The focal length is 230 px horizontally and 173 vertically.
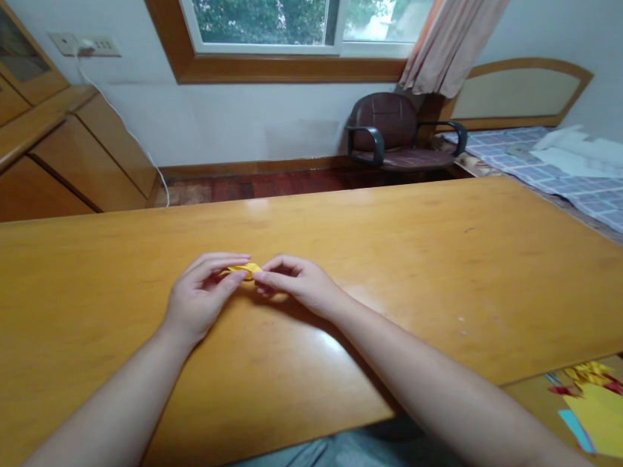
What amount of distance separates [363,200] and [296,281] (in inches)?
13.71

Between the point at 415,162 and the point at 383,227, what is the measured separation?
1062 millimetres

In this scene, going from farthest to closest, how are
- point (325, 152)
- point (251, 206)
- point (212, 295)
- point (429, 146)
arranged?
point (325, 152) → point (429, 146) → point (251, 206) → point (212, 295)

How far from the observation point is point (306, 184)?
1739 mm

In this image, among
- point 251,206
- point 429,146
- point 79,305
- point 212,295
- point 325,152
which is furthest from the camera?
point 325,152

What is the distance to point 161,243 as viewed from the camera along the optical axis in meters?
0.418

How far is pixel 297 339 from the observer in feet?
1.018

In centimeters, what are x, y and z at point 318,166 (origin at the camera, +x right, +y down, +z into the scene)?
(5.5, -71.2, 185.6)

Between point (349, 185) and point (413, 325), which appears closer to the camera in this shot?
point (413, 325)

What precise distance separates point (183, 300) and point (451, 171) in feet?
5.570

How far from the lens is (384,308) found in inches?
14.26

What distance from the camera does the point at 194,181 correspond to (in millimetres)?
1743

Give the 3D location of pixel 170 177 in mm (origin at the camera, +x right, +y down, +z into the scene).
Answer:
(-1092, -576, 1773)

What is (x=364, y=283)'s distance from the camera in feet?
1.272

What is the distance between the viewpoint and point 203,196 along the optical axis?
159.6 centimetres

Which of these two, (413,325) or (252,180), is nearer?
(413,325)

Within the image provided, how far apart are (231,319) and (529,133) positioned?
2373 mm

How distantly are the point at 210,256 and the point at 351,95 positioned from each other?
1785 mm

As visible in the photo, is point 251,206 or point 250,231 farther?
point 251,206

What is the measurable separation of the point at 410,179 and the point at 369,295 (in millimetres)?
1861

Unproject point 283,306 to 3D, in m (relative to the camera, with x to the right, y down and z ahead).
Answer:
(-0.042, 0.144, 0.346)

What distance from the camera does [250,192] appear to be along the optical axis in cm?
162.0

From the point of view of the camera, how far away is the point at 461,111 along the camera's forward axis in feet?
4.974
